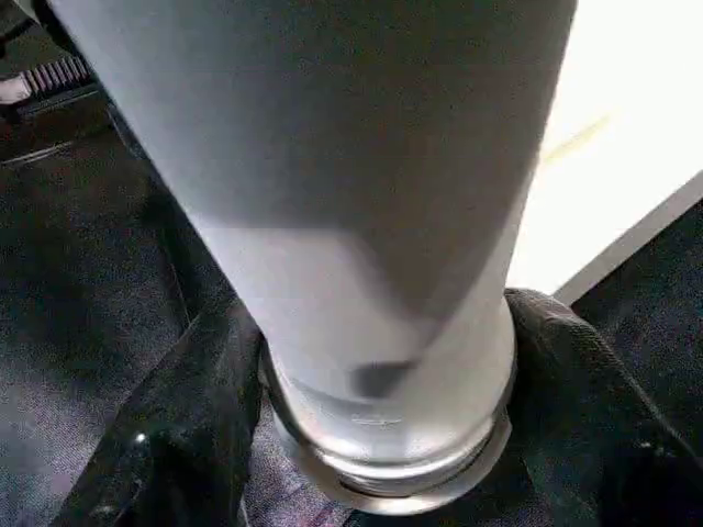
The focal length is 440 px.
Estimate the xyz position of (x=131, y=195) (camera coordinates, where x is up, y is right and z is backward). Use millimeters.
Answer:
(37, -111, -219)

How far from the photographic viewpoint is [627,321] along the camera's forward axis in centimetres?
14.8

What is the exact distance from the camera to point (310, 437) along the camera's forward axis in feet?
0.280

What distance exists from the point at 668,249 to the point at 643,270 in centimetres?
1.3

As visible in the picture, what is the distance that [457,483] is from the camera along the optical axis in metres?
0.089

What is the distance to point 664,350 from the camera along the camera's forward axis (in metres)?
0.141

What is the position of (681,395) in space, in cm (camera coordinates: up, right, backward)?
(-4.0, 10.3, -13.3)

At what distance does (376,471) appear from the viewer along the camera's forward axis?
0.085 meters

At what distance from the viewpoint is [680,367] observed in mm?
138

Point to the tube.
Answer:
[363, 220]

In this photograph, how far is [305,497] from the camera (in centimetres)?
13.0

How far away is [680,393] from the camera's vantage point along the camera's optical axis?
0.134 meters

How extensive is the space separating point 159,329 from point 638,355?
173 mm
